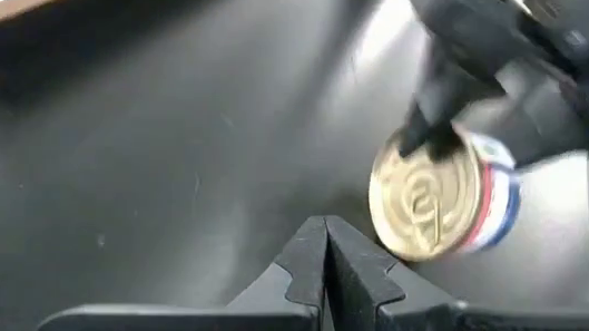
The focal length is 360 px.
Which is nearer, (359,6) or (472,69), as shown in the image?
(472,69)

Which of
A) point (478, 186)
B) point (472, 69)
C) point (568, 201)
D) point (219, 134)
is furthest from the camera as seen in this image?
point (568, 201)

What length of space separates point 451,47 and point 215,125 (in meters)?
0.153

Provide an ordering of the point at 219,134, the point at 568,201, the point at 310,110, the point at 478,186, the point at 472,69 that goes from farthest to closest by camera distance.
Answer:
the point at 568,201 > the point at 310,110 > the point at 219,134 > the point at 478,186 > the point at 472,69

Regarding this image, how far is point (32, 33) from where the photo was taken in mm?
227

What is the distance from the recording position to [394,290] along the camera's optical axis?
0.207 ft

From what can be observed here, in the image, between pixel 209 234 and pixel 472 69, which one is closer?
pixel 472 69

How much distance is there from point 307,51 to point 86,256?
23.3 cm

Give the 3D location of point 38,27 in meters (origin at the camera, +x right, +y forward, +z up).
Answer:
(-0.165, 0.231, 0.089)

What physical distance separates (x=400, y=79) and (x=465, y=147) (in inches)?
6.75

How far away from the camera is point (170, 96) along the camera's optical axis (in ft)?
0.790

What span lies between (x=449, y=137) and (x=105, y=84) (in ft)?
0.693

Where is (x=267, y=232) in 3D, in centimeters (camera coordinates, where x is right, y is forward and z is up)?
(-1.6, 21.6, -4.0)

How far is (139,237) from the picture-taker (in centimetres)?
18.8

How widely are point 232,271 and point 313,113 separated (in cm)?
13.9

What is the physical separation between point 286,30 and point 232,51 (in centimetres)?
6.6

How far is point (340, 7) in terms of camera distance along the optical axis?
37.5cm

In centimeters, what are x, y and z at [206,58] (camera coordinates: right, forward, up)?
(-6.6, 27.0, 8.0)

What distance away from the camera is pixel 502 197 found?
18.7 centimetres

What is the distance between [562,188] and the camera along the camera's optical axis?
0.355m

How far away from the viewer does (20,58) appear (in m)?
0.215

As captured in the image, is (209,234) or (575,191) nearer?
(209,234)

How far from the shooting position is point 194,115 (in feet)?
0.788
